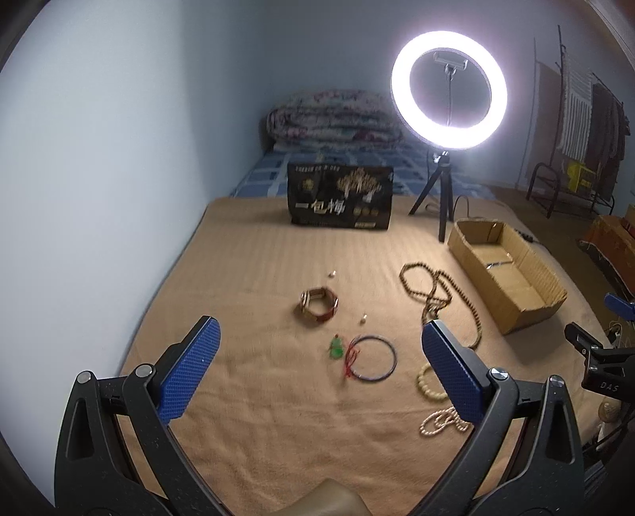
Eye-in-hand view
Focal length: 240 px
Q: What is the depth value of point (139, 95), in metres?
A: Approximately 0.294 metres.
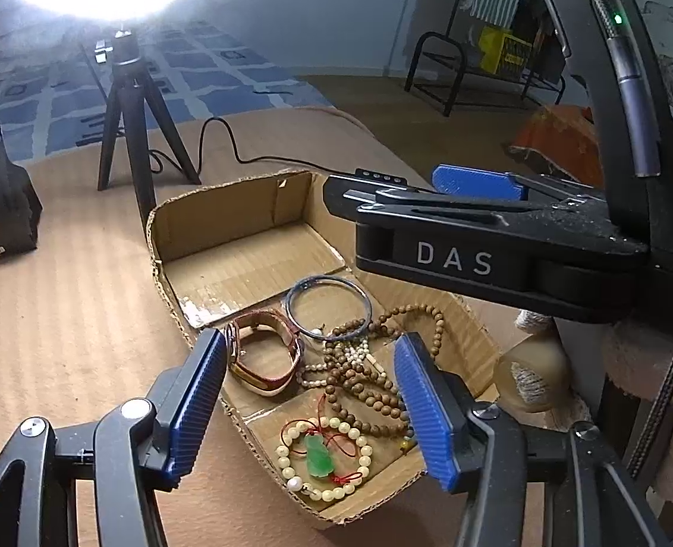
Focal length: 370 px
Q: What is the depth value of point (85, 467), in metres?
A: Approximately 0.059 metres.
